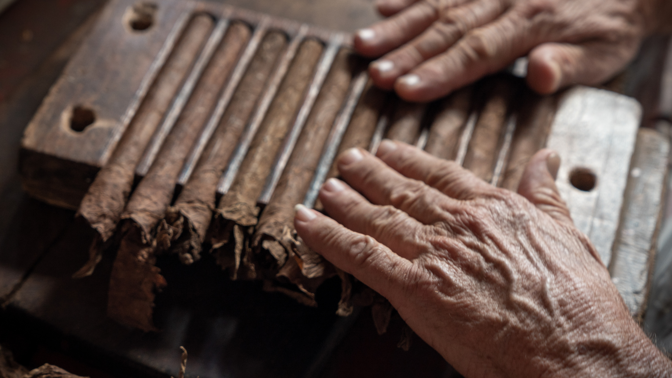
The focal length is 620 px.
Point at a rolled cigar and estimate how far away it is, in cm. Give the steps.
Position in the image: (159, 195)
Endpoints: (116, 319), (236, 23)
Size in the image = sqrt((236 - 116)**2 + (319 - 23)**2) = 319 px
Actual size ~ 17.5 cm
Distance = focal length * actual size / size in the image = 620 * 17.5 / 319 = 34.0 cm
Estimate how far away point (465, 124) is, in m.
0.386
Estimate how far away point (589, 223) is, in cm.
34.8
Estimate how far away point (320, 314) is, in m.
0.351
